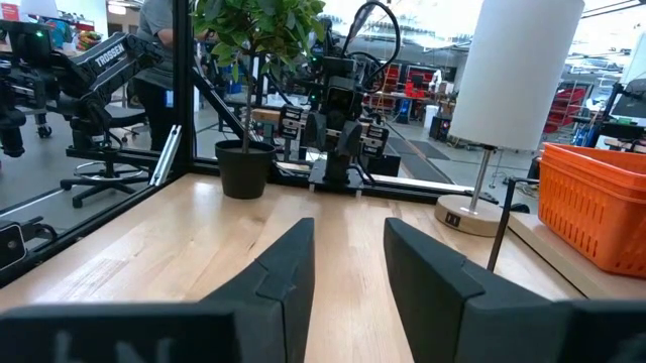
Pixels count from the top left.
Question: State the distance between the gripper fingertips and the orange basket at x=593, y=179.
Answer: 220 millimetres

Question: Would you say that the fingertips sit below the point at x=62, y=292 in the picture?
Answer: no

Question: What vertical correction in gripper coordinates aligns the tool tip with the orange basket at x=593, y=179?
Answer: down 23 millimetres

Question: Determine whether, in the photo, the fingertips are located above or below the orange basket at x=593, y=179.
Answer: below

